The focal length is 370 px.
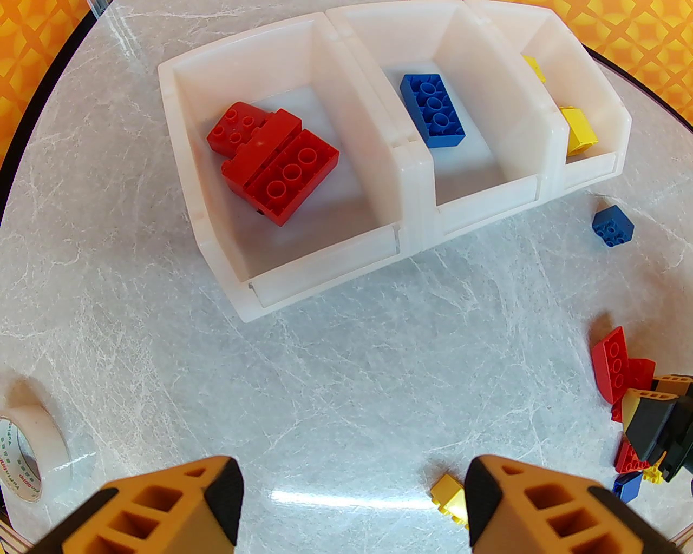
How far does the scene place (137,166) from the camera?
0.821 ft

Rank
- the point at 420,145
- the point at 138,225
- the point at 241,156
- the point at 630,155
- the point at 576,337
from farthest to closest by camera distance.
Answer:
the point at 630,155, the point at 576,337, the point at 138,225, the point at 241,156, the point at 420,145

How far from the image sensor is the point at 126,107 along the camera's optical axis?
0.838 feet

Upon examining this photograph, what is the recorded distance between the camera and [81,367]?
0.746ft

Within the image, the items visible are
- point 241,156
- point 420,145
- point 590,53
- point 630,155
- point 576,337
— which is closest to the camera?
point 420,145

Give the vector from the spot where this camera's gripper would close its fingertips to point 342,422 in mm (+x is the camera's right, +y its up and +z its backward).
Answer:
(4, -47, -151)

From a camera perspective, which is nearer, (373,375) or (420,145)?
(420,145)

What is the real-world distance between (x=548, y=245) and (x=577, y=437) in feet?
0.580

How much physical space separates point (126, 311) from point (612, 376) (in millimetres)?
406

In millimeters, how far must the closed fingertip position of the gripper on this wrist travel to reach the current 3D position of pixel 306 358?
155

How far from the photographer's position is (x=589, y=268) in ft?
0.902

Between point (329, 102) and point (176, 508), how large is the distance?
0.260m

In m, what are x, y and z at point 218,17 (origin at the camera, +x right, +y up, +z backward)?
(-0.132, 0.286, -0.275)

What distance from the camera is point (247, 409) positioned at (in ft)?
0.779

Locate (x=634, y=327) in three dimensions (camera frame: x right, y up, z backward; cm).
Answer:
(29.5, -3.8, -27.4)

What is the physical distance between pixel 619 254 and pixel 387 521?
0.327 metres

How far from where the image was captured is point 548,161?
22.0 centimetres

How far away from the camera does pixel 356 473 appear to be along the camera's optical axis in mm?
238

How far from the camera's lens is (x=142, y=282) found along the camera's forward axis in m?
0.241

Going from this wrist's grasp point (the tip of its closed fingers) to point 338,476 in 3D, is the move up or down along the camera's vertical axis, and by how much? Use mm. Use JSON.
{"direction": "down", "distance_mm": 89}

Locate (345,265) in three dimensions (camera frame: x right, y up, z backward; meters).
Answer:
(0.000, 0.014, -0.217)

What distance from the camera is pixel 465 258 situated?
0.865 feet

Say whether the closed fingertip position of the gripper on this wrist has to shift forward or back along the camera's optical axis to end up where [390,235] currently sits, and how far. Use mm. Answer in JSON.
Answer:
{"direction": "forward", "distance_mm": 123}

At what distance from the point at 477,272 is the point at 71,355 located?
33.5 cm

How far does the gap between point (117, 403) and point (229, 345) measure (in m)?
0.109

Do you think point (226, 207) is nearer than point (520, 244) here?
Yes

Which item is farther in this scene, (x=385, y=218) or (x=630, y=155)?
(x=630, y=155)
